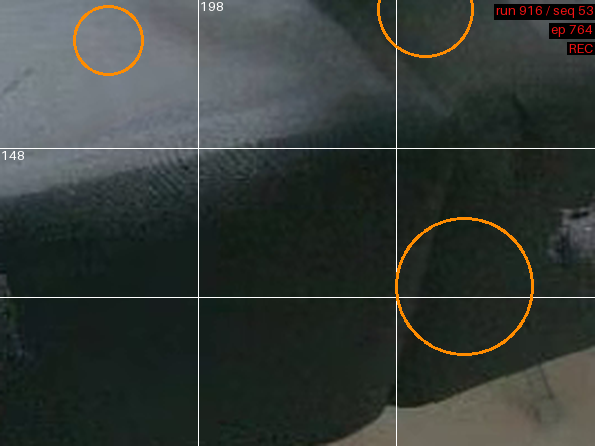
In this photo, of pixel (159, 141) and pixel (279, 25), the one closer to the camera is pixel (159, 141).
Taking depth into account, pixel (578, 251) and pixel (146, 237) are 12.3 cm apart.
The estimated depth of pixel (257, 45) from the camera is 23.5 cm.
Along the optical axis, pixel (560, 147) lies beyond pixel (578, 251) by 15.1 cm.
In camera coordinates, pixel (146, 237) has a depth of 20.8 cm.
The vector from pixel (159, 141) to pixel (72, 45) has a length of 3.9 cm.
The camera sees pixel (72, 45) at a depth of 22.5 cm.
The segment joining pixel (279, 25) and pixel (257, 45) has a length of 1.1 cm.
